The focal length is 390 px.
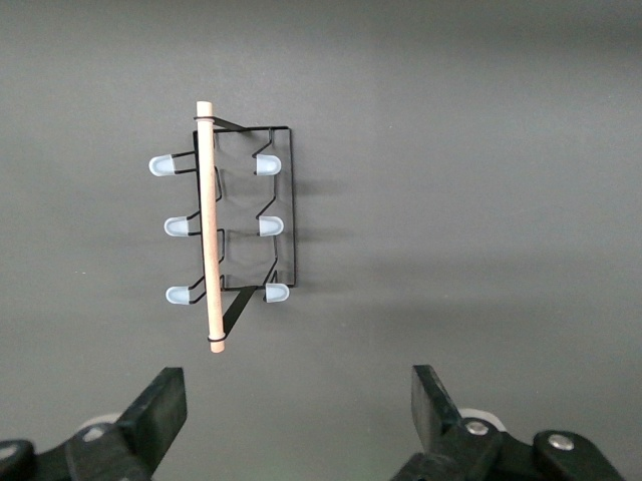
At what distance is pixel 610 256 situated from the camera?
22.07 inches

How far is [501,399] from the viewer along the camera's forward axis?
1.972 ft

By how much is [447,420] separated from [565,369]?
600 mm

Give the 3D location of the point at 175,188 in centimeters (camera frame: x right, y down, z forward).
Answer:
(-21.0, -7.9, 54.5)

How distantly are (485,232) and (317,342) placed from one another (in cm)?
29.3

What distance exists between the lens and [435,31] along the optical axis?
508 mm

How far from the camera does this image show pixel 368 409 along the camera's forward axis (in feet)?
1.99

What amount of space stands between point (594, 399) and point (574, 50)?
1.689 feet

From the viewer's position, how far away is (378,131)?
53.0 centimetres

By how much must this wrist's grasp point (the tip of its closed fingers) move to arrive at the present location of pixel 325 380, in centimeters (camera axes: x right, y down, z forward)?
(1.2, 14.6, 43.3)

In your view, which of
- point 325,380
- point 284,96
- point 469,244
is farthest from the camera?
point 325,380

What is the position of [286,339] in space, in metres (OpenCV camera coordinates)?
(-0.057, 0.142, 0.585)

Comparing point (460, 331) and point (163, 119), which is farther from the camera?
point (460, 331)

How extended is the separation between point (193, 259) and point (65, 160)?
22.2 centimetres

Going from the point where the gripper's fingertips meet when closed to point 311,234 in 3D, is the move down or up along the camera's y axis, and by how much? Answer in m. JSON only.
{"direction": "up", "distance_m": 0.076}

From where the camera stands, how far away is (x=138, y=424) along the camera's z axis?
11.5 centimetres

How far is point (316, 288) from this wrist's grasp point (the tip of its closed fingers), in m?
0.41

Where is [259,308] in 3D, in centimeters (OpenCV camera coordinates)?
(-9.6, 9.4, 57.7)

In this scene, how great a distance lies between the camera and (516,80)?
1.699ft

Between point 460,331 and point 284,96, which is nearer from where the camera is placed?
point 284,96

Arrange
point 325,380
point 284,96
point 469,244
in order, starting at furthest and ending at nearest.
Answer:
point 325,380 > point 469,244 > point 284,96

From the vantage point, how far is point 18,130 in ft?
1.75

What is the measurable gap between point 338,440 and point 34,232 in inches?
21.80

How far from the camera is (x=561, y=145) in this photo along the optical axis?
533 millimetres

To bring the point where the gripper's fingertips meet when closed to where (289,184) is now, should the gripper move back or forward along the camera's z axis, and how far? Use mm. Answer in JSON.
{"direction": "forward", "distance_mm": 379}

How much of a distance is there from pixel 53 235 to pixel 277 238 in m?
0.33

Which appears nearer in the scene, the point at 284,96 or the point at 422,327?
the point at 284,96
